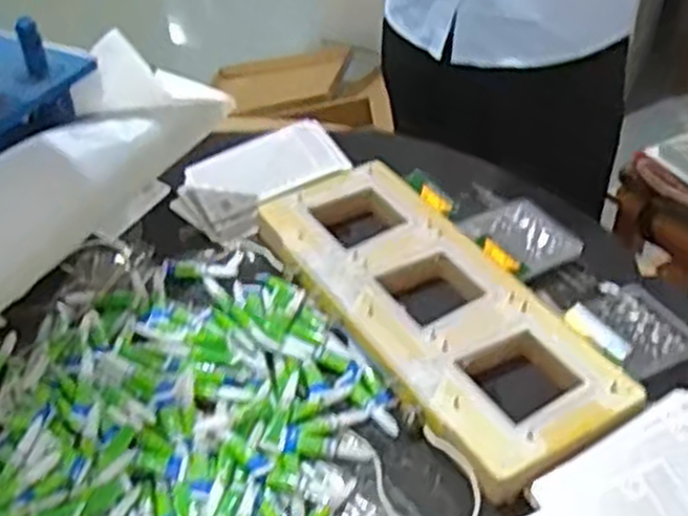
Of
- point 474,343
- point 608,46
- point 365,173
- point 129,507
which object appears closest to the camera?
point 129,507

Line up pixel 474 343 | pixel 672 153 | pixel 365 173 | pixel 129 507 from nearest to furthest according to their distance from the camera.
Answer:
pixel 129 507 → pixel 474 343 → pixel 365 173 → pixel 672 153

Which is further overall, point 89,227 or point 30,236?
point 89,227

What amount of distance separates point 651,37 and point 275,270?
7.326 ft

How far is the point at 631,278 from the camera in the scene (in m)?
0.90

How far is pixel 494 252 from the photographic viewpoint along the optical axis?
0.87m

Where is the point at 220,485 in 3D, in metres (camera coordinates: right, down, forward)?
(-0.101, 0.186, 0.685)

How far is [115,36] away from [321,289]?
319mm

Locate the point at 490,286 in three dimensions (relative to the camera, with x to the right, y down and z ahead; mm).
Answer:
(146, 29, 837)

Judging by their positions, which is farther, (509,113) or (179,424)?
(509,113)

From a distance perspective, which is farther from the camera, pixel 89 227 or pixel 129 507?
pixel 89 227

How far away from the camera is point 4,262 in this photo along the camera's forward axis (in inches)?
27.15

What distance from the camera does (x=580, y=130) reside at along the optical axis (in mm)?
1175

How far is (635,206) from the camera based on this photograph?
1.30 meters

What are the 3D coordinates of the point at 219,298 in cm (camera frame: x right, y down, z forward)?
(-12.8, 4.2, 86.3)

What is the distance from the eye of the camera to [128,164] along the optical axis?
813 millimetres

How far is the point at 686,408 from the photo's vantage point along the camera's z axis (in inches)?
28.03

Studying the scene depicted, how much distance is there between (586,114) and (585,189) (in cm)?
10.7

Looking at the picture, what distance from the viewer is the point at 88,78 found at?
0.81 meters

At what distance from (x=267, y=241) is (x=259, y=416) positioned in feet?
0.80

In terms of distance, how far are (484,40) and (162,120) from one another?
18.06 inches

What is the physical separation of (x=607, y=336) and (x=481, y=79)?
1.693 ft

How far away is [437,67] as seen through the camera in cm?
120.5
